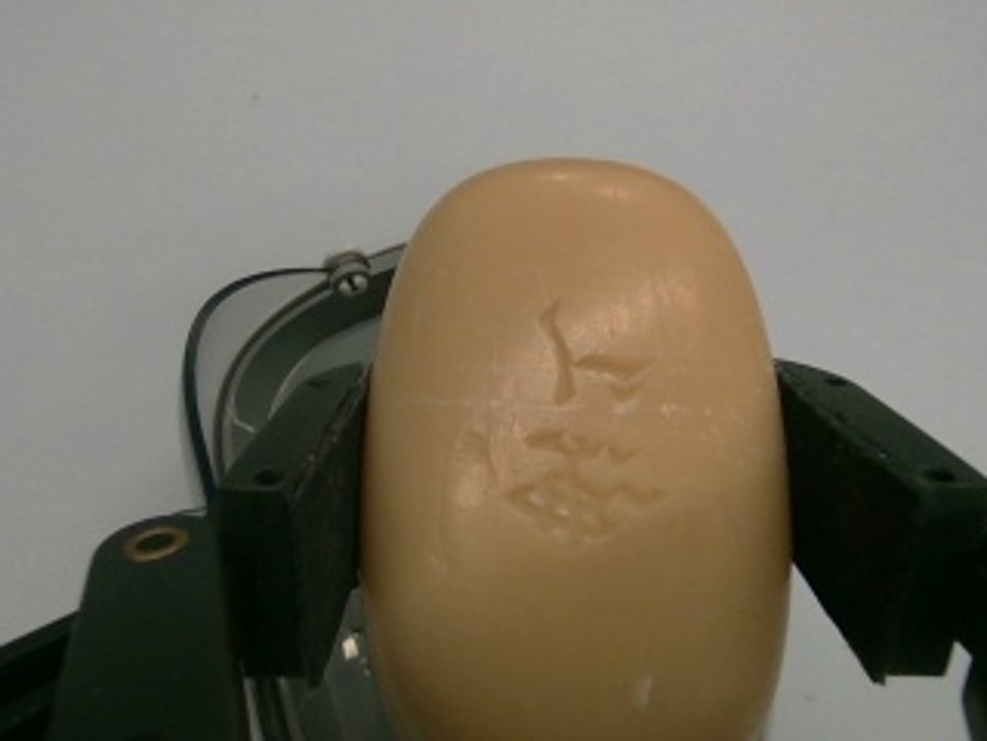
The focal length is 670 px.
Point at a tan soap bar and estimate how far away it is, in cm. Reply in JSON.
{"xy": [575, 557], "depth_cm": 7.2}
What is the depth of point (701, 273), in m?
0.086
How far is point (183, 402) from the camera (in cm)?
18.0
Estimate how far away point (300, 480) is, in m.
0.068
